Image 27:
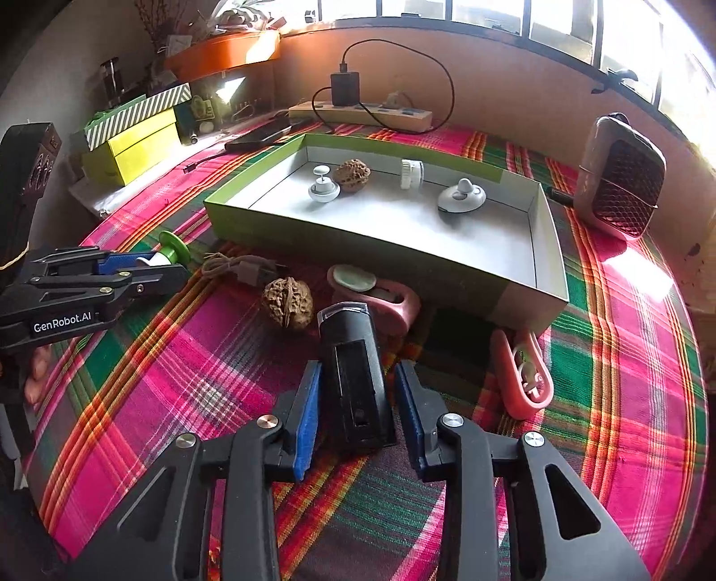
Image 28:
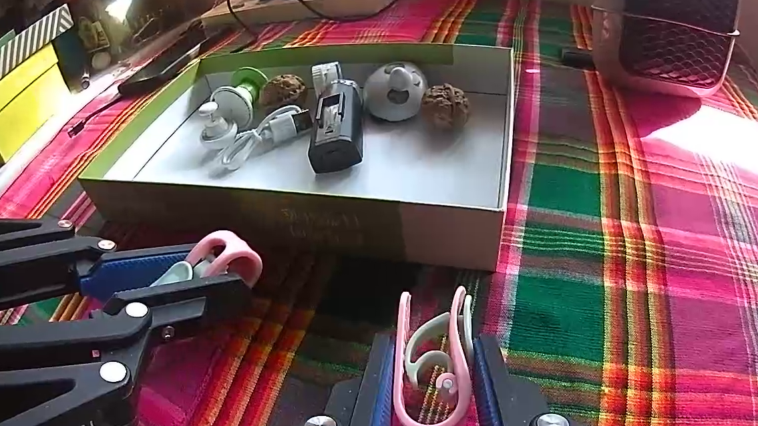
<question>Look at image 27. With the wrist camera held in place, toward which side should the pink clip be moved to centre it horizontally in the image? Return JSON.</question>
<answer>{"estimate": "left"}</answer>
